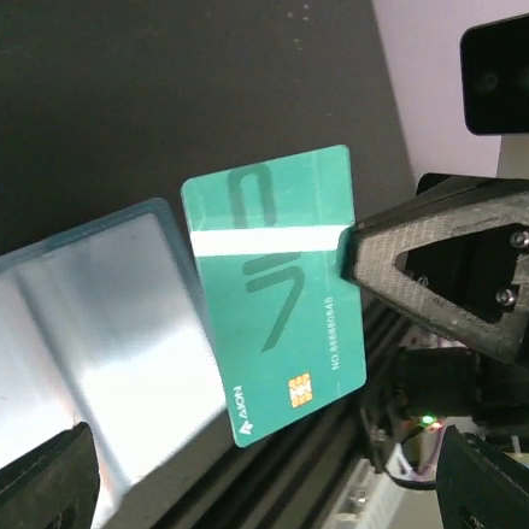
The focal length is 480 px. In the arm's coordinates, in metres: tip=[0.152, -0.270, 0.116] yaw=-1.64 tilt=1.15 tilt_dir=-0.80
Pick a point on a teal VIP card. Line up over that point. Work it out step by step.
Teal VIP card: at (270, 222)
Going straight down, the gripper lands at: (17, 448)
Offset right in the image ~ 0.019 m
Offset up in the image ~ 0.062 m
Image right, in the arm's axes = (cos(yaw), sin(yaw)) = (cos(-1.64), sin(-1.64)) = (-0.069, -0.998)
Image up, in the arm's axes = (-sin(yaw), cos(yaw)) = (0.998, -0.069)
Move = offset right * image right + offset up * image up = 0.019 * (-0.069, -0.998) + 0.062 * (0.998, -0.069) = (0.061, -0.023) m
New position = tip + move = (0.152, -0.270) + (0.061, -0.023) = (0.213, -0.293) m
Length of the move = sqrt(0.061**2 + (-0.023)**2) = 0.065 m
Lined up already (within 0.02 m)? 0.065 >= 0.02, so no
